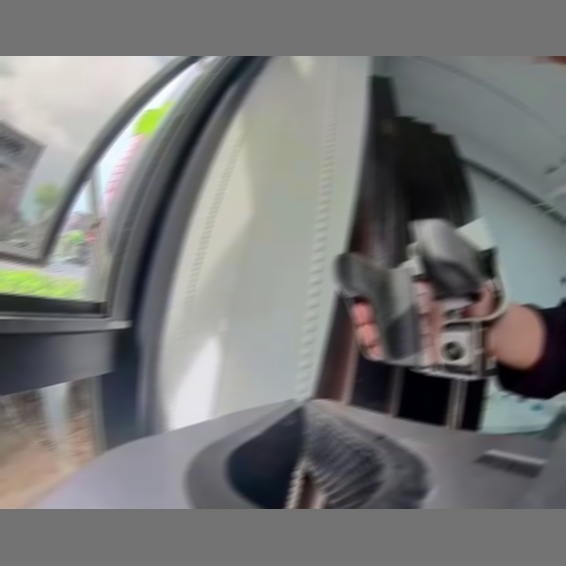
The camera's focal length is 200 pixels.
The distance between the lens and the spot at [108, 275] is 22.7 cm.
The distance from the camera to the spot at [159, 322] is 27.5 cm.
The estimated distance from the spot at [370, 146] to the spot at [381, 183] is 9.3 cm.
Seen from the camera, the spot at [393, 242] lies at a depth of 30.7 cm.
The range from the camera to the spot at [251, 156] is 30.9 cm.
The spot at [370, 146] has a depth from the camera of 34.5 cm.
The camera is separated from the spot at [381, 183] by 32.8 cm.
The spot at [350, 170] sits 27.5 cm from the camera.
